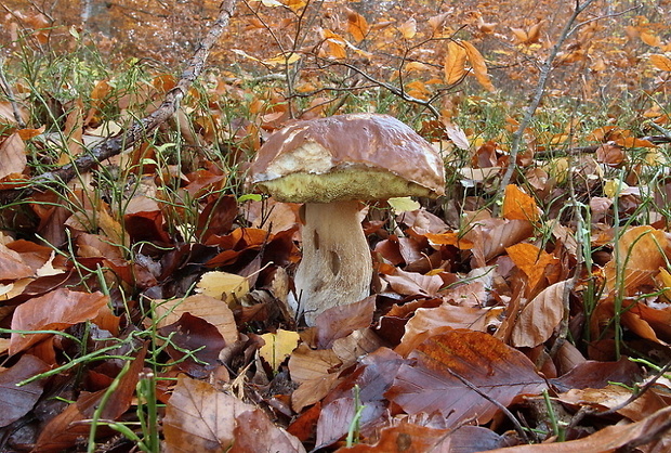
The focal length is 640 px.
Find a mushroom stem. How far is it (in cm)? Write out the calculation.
Position in the image: (332, 259)
Edge pixels: (313, 324), (340, 202)
Apparent span = √((340 - 313)² + (324 - 202)²) = 125 px
Physical span ≈ 9.7 cm
Distance from the camera = focal length × physical span / apparent span = 640 × 9.7 / 125 = 49.7 cm
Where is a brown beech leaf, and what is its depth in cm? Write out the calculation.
Position in the image: (463, 374)
Edge pixels: (386, 392), (535, 371)
Apparent span = √((535 - 386)² + (392 - 371)²) = 150 px
Physical span ≈ 8.1 cm
Distance from the camera = focal length × physical span / apparent span = 640 × 8.1 / 150 = 34.6 cm
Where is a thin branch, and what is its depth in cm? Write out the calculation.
Position in the image: (492, 402)
Edge pixels: (447, 369), (529, 442)
Apparent span = √((529 - 447)² + (442 - 369)²) = 110 px
Physical span ≈ 5.3 cm
Distance from the camera = focal length × physical span / apparent span = 640 × 5.3 / 110 = 30.8 cm
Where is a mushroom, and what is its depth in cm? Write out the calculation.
Position in the image: (338, 194)
Edge pixels: (305, 320), (370, 114)
Apparent span = √((370 - 305)² + (320 - 114)²) = 216 px
Physical span ≈ 14.0 cm
Distance from the camera = focal length × physical span / apparent span = 640 × 14.0 / 216 = 41.5 cm
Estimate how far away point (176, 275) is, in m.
0.515
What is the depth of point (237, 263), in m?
0.540
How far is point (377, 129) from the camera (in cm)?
41.1
